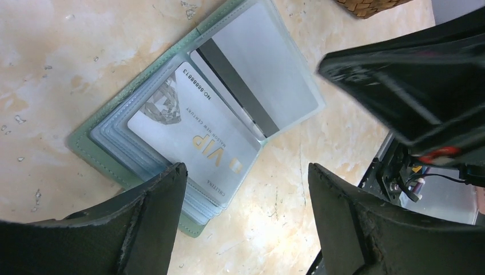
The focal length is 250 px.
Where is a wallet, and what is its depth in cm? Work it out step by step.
Location: (226, 90)
Endpoints: (156, 59), (254, 161)
Size in the image = √((254 - 156)² + (161 - 59)²) = 141 px
True size ≈ 9.8 cm
Distance = focal length · true size / size in the image = 250 · 9.8 / 141 = 17.4 cm
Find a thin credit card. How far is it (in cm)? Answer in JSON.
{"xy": [186, 123], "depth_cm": 15.6}
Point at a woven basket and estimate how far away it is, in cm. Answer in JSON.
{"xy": [366, 11], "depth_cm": 27.2}
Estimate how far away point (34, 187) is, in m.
0.12
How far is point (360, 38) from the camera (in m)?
0.30
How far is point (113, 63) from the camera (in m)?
0.14
